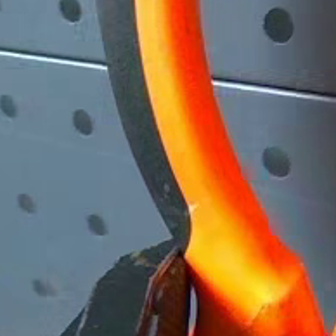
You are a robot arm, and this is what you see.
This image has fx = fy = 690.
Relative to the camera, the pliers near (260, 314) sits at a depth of 8.6 centimetres.
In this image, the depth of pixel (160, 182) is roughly 8.9 centimetres.
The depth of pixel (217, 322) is 8.8 centimetres.
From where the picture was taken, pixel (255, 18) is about 11.6 centimetres away.
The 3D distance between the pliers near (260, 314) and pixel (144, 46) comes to 3.6 centimetres.
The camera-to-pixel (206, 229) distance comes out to 8.6 centimetres.
